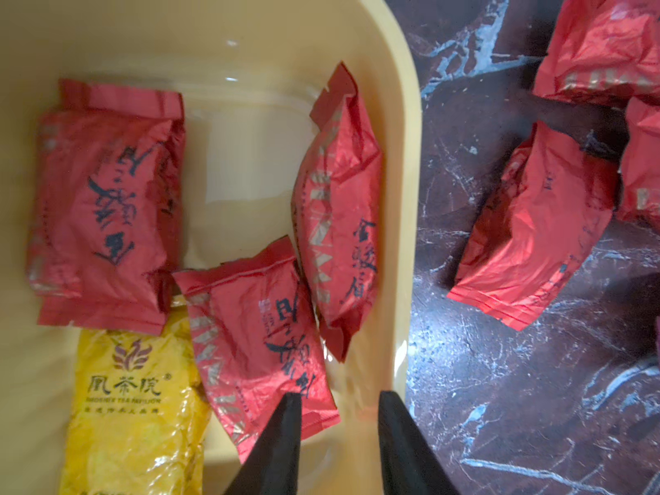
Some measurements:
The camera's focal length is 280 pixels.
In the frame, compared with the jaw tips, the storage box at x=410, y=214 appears higher.
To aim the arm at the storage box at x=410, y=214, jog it 0.023 m right and 0.056 m up.
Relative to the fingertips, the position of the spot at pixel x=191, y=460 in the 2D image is lower.
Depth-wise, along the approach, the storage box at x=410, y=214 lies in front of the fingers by 0.023 m.
